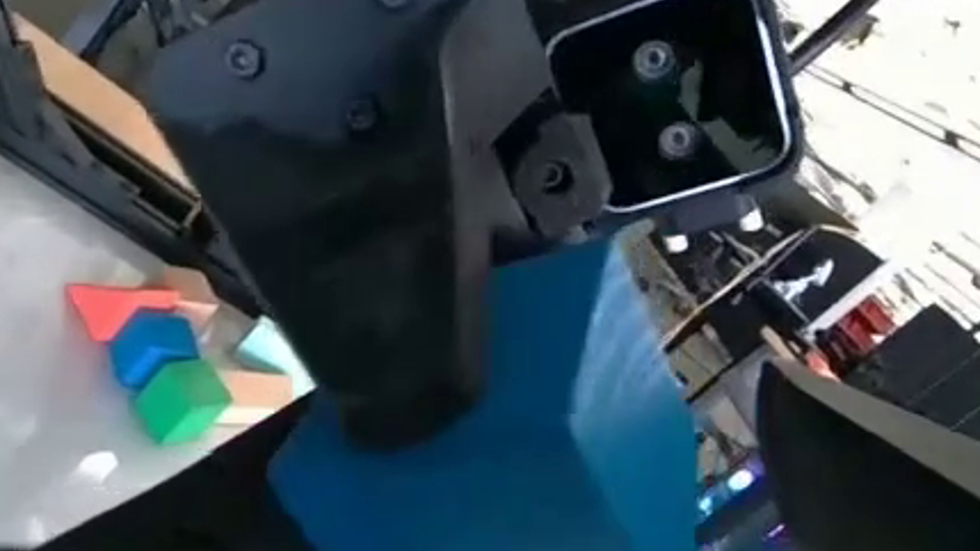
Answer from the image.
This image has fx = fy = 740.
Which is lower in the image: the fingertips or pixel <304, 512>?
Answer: Pixel <304, 512>.
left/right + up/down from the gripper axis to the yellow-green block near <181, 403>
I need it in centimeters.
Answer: 16 centimeters left, then 13 centimeters down.
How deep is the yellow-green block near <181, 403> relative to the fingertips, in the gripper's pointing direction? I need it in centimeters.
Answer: 22 centimeters.
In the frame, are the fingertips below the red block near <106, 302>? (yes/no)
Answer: Yes.
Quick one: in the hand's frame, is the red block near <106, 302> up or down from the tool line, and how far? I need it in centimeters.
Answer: 10 centimeters down.
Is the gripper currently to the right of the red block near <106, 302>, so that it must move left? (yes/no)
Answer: Yes.
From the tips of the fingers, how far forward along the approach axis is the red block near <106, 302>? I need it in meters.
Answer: 0.27 meters.
